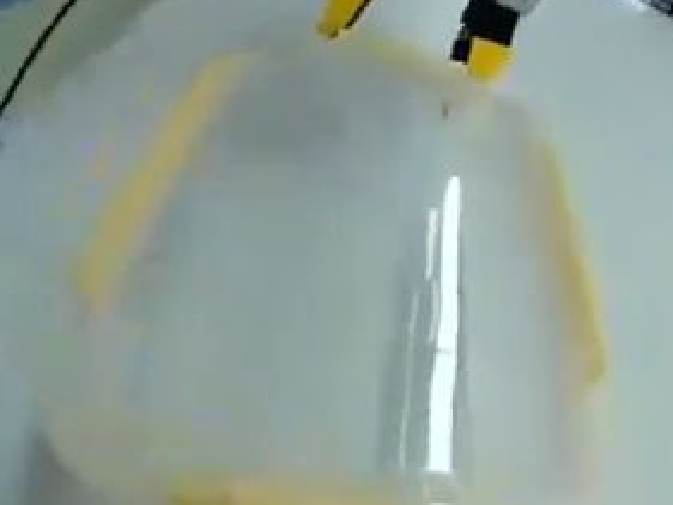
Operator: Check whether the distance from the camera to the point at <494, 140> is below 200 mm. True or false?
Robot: False
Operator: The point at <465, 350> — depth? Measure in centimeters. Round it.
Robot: ~22 cm
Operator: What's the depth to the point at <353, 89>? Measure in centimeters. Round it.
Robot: ~35 cm
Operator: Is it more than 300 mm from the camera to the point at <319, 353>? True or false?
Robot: False
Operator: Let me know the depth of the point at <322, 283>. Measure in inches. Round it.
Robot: ~9 in
